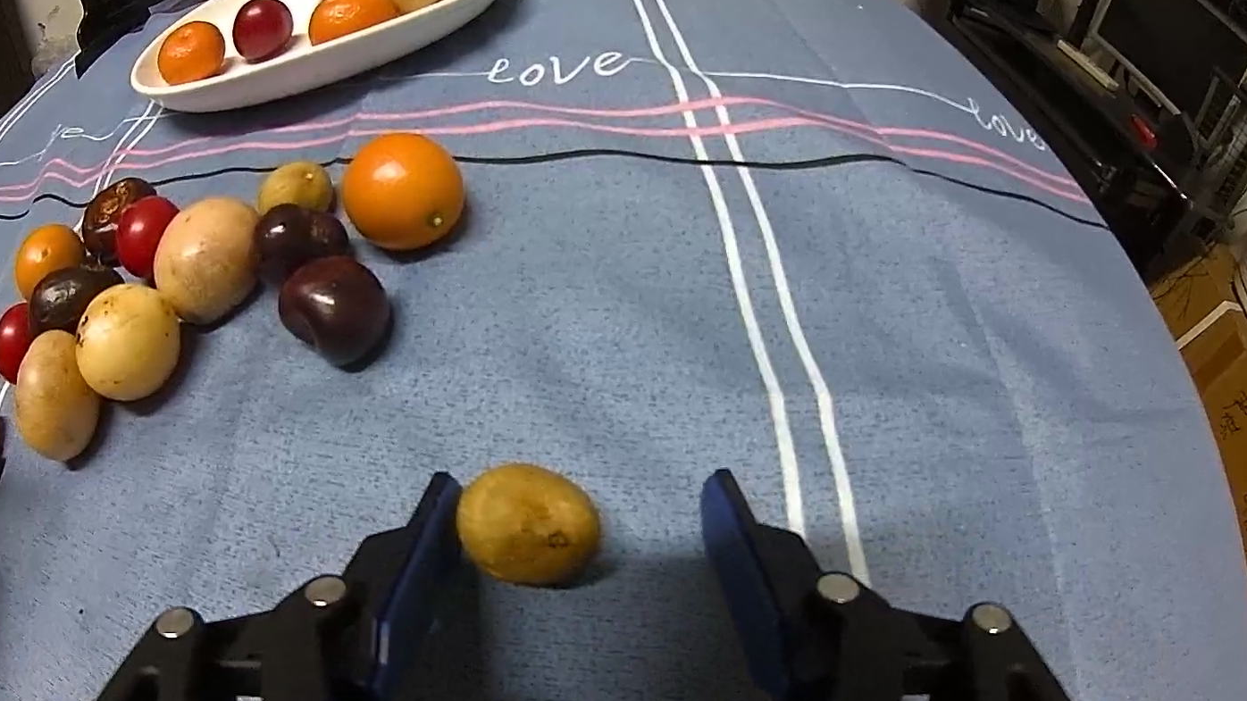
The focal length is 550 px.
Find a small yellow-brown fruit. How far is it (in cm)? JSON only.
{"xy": [530, 523], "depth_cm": 9.8}
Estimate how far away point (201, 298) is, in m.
0.141
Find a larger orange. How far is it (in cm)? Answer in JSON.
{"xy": [405, 193], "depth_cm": 14.8}
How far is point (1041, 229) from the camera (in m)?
0.171
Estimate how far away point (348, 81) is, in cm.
23.7
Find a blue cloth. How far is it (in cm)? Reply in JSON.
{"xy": [592, 334], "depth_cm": 14.8}
